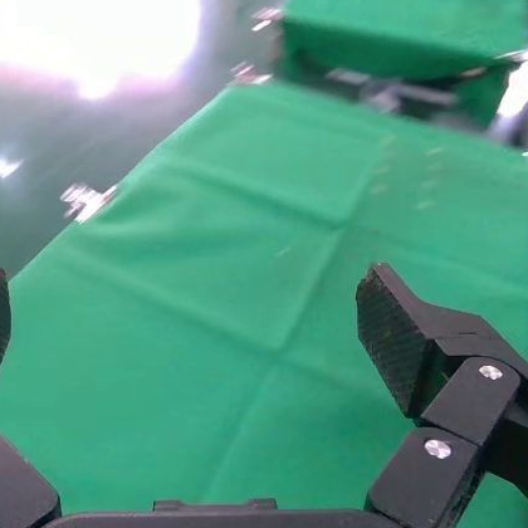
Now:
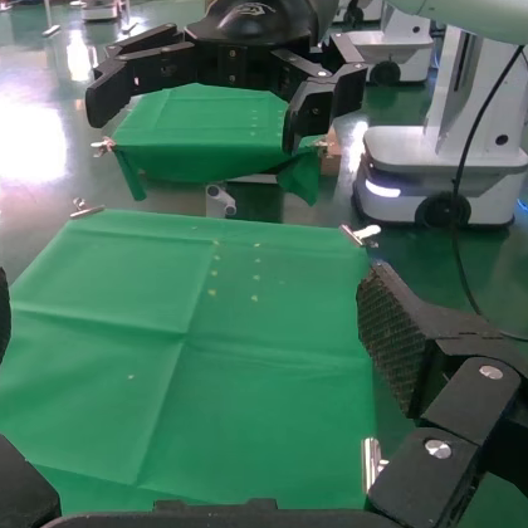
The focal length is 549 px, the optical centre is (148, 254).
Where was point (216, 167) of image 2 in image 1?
[392, 61]
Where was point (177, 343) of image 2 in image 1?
[335, 232]
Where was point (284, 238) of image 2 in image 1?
[462, 151]
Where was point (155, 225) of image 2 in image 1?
[321, 109]
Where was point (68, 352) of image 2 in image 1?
[221, 215]
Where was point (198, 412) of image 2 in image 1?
[348, 302]
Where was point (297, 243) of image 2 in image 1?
[478, 158]
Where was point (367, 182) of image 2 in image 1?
out of view
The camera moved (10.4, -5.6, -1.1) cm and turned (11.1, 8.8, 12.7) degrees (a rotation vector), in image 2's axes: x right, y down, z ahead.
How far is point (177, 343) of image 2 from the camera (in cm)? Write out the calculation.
Same point in image 1: (335, 232)
Lens distortion: small
With the camera's turn undone = (335, 232) rotated by (-11.1, -8.8, -12.7) degrees = (249, 307)
Parallax in x = 249 - 177 = 72 px
Pixels from centre = 249 - 148 = 101 px
Depth = (focal length * move right - pixels from centre * move ahead) / parallax = (549 * 10.4 - 101 * (-1.1)) / 72 = (5709.6 - (-111.1)) / 72 = 5820.7 / 72 = 80.8 cm
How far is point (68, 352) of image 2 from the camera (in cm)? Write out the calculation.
Same point in image 1: (221, 215)
Lens distortion: small
With the camera's turn undone = (221, 215) rotated by (-11.1, -8.8, -12.7) degrees = (138, 315)
Parallax in x = 138 - 68 = 70 px
Pixels from centre = 138 - 148 = -10 px
Depth = (focal length * move right - pixels from centre * move ahead) / parallax = (549 * 10.4 - (-10) * (-1.1)) / 70 = (5709.6 - 11) / 70 = 5698.6 / 70 = 81.4 cm
